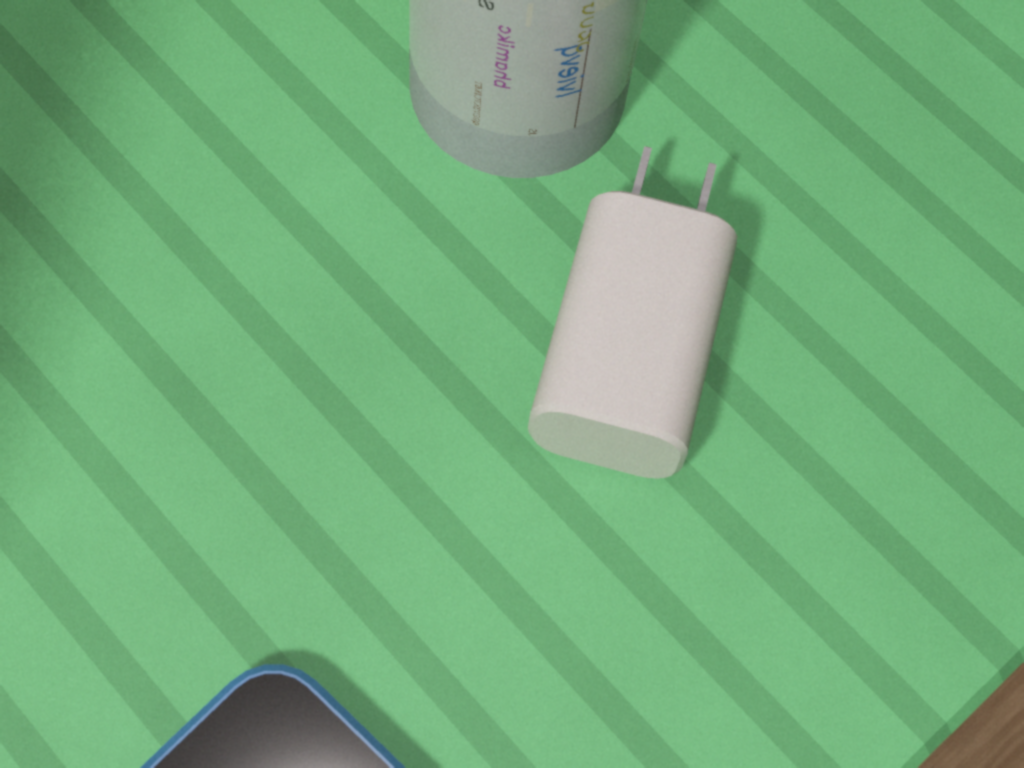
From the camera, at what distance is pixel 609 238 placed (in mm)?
307

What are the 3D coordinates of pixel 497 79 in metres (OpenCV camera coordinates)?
(-0.003, -0.055, 0.306)

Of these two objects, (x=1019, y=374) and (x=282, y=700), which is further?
(x=1019, y=374)

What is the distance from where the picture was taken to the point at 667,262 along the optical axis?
0.30 metres

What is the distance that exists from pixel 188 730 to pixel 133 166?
115 mm

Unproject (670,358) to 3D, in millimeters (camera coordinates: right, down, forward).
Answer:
(28, -4, 297)

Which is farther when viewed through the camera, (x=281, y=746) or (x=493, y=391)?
(x=493, y=391)

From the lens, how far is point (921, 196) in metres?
0.34

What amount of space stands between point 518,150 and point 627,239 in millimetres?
33

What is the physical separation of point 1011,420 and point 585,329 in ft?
0.28

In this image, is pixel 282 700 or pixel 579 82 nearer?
pixel 282 700

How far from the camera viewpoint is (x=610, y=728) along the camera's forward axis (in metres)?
0.29

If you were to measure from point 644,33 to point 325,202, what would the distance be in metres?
0.08

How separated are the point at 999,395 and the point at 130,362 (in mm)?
163

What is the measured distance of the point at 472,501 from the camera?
30.6cm

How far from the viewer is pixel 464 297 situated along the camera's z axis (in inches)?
12.72

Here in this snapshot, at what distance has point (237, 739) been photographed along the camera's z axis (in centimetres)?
27.7

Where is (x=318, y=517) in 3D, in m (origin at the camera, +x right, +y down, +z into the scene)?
(-0.034, 0.024, 0.303)

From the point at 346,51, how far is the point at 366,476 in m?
0.09

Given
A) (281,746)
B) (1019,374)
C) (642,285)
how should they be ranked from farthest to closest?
(1019,374) → (642,285) → (281,746)

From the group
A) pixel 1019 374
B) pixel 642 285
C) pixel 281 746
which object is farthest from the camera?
pixel 1019 374

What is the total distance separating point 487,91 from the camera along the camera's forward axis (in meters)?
0.31

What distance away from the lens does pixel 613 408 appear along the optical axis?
292mm
